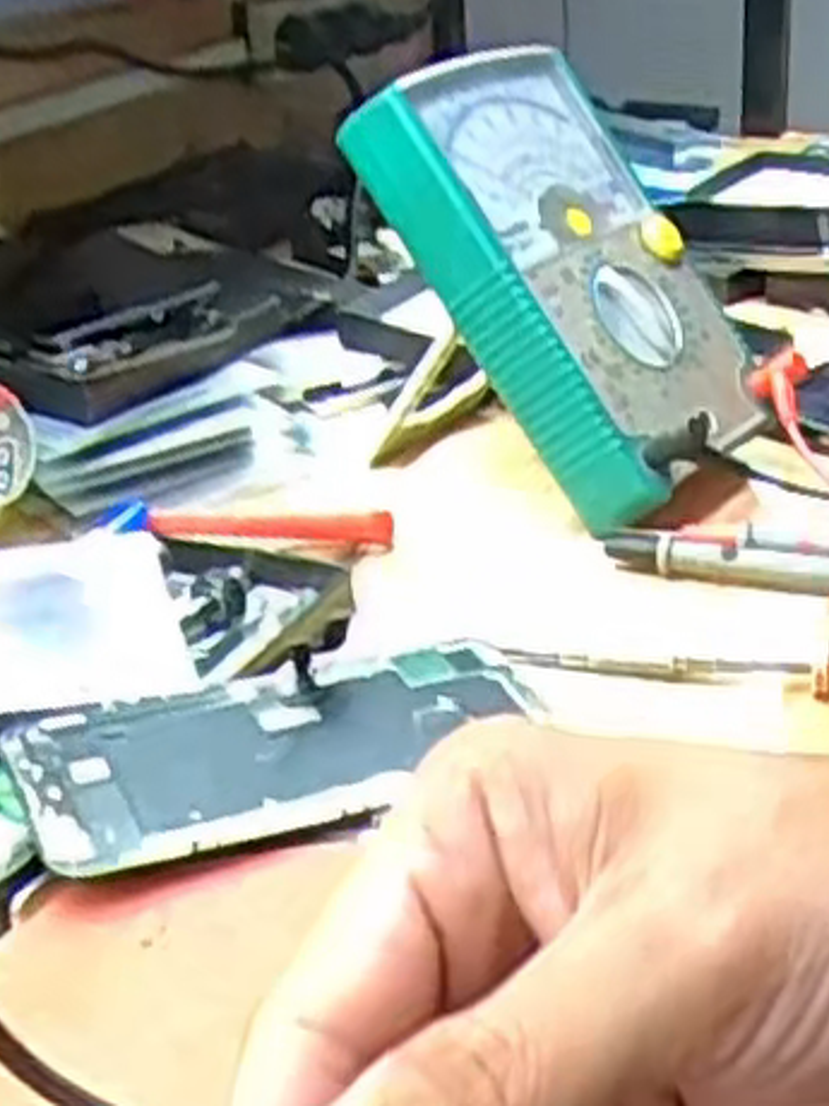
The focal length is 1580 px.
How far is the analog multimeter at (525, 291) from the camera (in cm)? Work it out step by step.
Edges: (400, 78), (671, 496)
Actual size across the view ≈ 17.7 cm
Apparent size = √((671 - 400)² + (496 - 78)²) = 498 px
Depth = focal length × actual size / apparent size = 1580 × 17.7 / 498 = 56.2 cm
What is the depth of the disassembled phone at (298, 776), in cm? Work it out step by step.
Edges: (23, 807), (536, 704)
Actual size across the view ≈ 13.6 cm
Apparent size = √((536 - 23)² + (807 - 704)²) = 523 px
Depth = focal length × actual size / apparent size = 1580 × 13.6 / 523 = 41.1 cm
